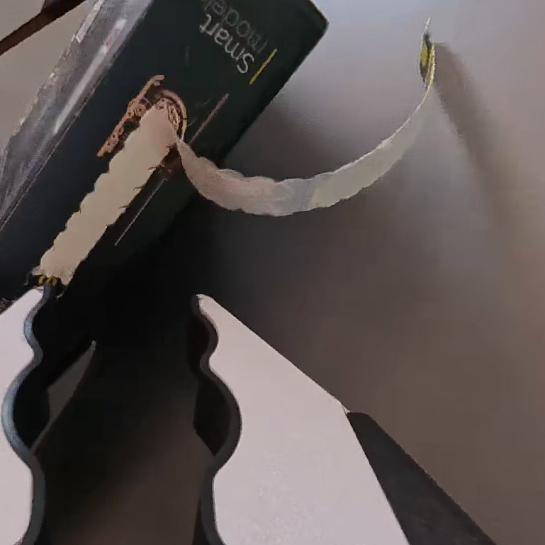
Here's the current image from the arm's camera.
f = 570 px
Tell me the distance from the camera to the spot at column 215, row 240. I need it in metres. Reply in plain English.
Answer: By my estimate, the spot at column 215, row 240 is 0.214 metres from the camera.
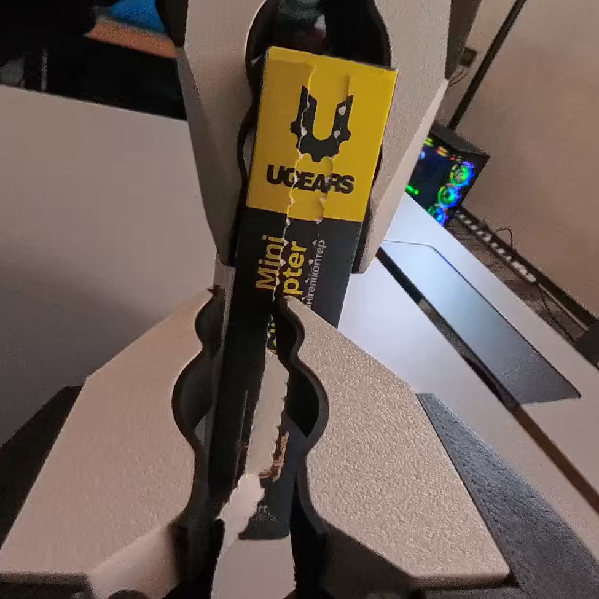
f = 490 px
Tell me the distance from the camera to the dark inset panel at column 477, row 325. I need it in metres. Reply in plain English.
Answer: By my estimate, the dark inset panel at column 477, row 325 is 0.530 metres from the camera.
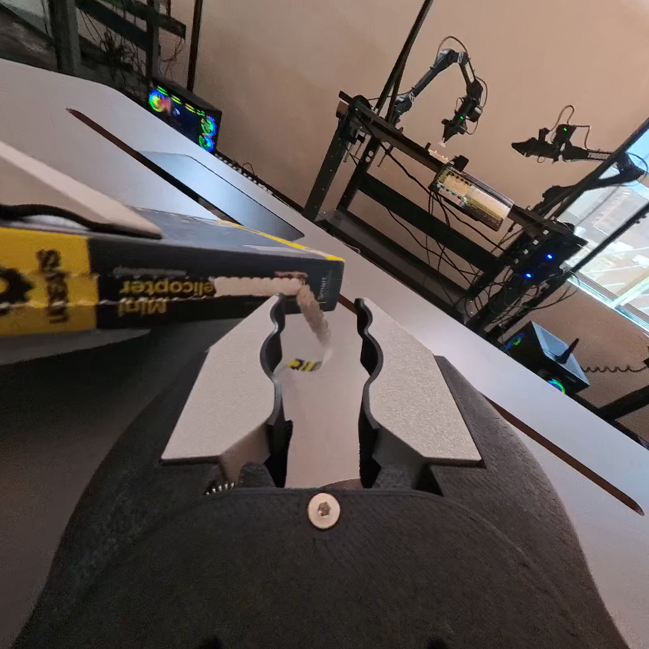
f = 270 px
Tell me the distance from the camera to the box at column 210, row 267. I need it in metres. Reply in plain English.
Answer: By my estimate, the box at column 210, row 267 is 0.125 metres from the camera.
